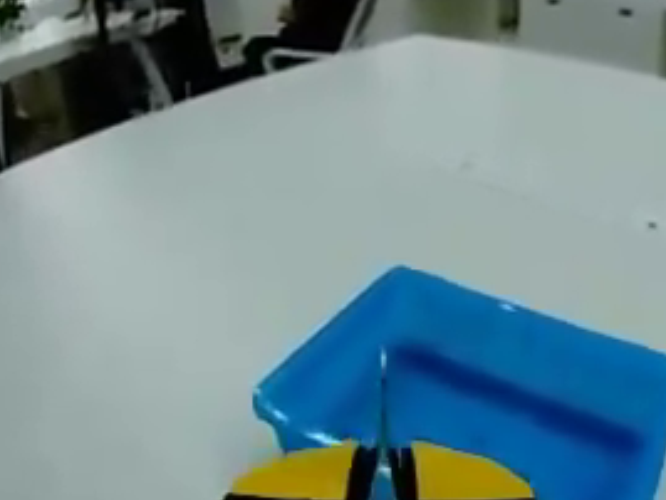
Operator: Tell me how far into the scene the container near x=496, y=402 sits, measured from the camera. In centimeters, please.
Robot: I'd estimate 26.4 cm.
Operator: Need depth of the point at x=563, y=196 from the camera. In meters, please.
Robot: The depth is 0.447 m.
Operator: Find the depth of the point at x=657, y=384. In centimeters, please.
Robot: About 21.1 cm from the camera.
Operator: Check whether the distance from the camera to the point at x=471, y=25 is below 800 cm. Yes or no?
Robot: Yes
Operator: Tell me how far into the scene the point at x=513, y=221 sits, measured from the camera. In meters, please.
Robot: 0.421 m.
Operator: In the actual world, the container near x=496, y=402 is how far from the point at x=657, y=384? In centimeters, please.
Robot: Somewhere around 8.6 cm.
